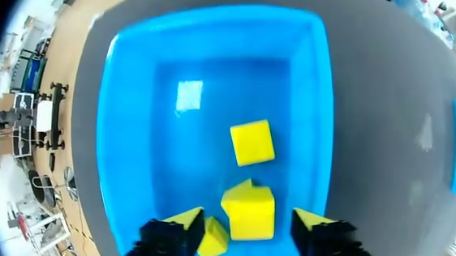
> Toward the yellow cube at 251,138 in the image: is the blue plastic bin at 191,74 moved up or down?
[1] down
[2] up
1
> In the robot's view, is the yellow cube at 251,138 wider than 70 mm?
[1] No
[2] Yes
1
